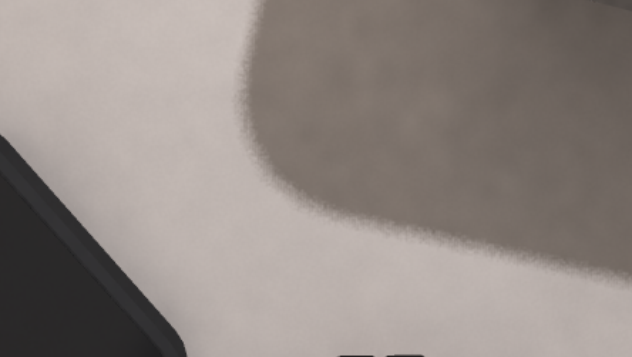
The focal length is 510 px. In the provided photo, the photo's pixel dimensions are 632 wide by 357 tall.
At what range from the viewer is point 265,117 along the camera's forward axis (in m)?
0.101

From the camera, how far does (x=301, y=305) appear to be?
4.20 inches

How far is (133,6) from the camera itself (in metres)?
0.097

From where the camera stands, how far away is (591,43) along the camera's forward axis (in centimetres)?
10.1

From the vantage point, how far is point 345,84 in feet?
0.329

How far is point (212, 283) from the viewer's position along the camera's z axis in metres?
0.105

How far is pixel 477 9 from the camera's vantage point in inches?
3.91
